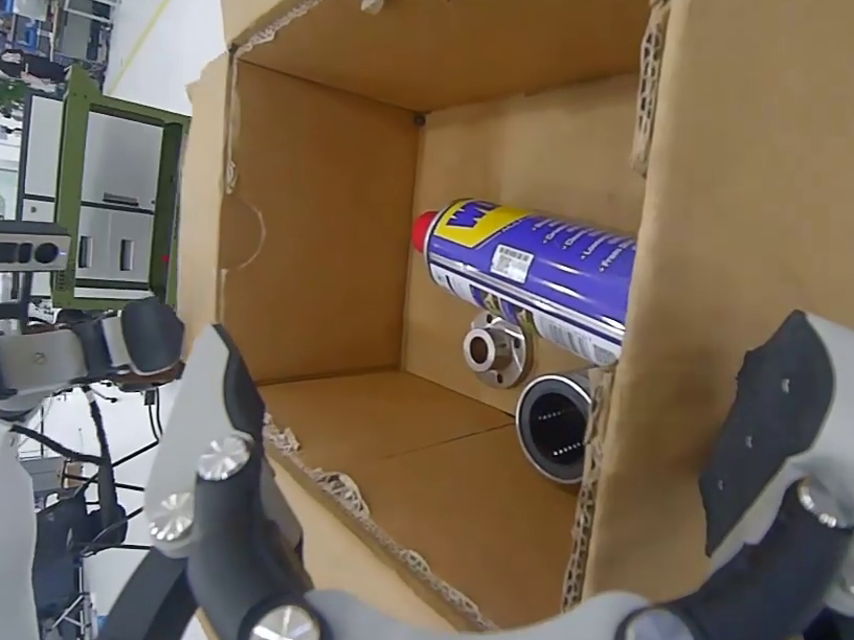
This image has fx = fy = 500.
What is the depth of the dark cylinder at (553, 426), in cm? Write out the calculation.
Physical size: about 5.1 cm
Edge pixels: (553, 373), (553, 481)
Size in the image = 481 - 373 = 108 px
Distance from the camera = focal length * physical size / size in the image = 500 * 5.1 / 108 = 23.6 cm
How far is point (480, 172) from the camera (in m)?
0.371
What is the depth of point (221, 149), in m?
0.333
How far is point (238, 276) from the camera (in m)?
0.351
